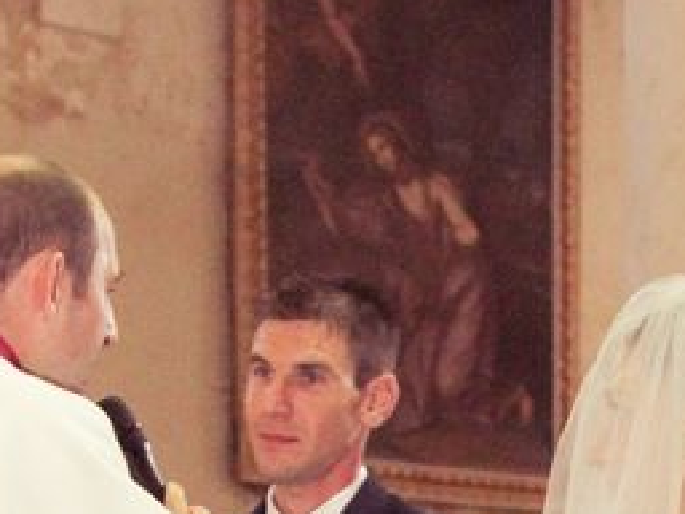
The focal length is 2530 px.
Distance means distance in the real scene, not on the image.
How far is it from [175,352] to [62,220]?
30.9 feet

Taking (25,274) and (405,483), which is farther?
(405,483)

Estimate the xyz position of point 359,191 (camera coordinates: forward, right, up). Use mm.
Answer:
(13695, 94, 355)

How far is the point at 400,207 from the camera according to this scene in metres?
13.9

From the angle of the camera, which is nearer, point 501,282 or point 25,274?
point 25,274

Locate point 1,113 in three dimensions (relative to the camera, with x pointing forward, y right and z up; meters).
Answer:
(12.26, -1.65, 0.69)

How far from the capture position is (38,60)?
1239 centimetres

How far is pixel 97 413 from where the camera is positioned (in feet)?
11.1

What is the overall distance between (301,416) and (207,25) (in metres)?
9.18

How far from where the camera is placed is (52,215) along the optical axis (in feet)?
11.1

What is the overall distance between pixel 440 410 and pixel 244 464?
1.55 metres

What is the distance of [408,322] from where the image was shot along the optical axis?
45.5 feet

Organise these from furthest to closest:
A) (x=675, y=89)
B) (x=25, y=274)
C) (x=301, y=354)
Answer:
(x=675, y=89)
(x=301, y=354)
(x=25, y=274)

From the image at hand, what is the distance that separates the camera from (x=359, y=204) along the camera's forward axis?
1369cm

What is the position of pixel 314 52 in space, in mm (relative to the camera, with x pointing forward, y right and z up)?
(13579, -150, 1097)

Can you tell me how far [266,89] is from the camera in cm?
1333

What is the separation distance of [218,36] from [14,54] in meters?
1.38

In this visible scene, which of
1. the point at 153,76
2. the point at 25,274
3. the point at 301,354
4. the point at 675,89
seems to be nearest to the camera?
the point at 25,274

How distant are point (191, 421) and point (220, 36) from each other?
81.3 inches

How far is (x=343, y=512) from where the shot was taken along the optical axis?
166 inches

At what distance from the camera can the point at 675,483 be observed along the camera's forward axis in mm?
3408

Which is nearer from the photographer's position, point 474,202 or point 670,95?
point 670,95

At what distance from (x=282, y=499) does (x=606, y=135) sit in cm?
1071
